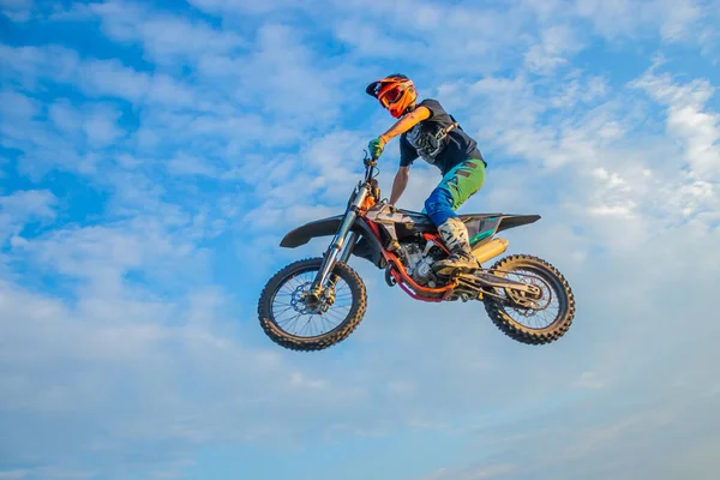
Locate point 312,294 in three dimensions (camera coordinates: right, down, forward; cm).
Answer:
(-52, 60, 804)

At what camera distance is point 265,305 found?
827cm

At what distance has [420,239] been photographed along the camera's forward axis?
28.9 feet

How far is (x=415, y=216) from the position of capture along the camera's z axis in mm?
8812

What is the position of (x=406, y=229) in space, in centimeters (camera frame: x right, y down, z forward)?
(55, -12, 872)

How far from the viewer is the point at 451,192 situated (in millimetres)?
8789

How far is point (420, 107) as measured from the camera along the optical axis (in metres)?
8.64

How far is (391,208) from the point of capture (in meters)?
8.75

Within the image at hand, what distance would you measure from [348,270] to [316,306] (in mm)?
574

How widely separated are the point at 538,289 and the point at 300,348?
117 inches

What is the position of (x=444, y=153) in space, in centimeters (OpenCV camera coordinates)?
(105, -108, 915)

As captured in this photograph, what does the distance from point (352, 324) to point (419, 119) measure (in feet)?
8.18

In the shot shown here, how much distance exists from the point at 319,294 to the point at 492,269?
2.22m

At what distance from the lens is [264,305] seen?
827cm

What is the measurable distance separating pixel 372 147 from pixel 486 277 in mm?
2029

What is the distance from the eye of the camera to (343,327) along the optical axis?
8.05 meters

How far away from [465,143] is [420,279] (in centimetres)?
187

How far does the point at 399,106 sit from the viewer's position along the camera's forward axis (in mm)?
8562
